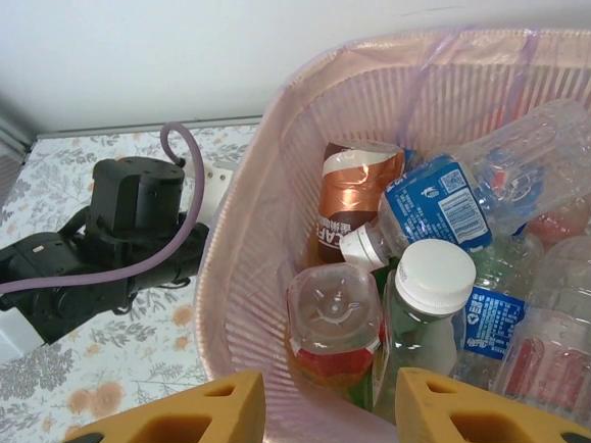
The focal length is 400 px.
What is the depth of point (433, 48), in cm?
24.9
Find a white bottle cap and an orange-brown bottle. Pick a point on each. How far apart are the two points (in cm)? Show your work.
White bottle cap: at (436, 272), depth ≈ 20.8 cm
Orange-brown bottle: at (359, 167), depth ≈ 27.4 cm
Offset in the image plane ≈ 7.5 cm
Depth offset = 27.4 - 20.8 = 6.6 cm
Total distance = sqrt(offset in the image plane^2 + depth offset^2) = sqrt(7.5^2 + 6.6^2) = 10.0 cm
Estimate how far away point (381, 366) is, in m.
0.236
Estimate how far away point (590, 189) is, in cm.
23.4
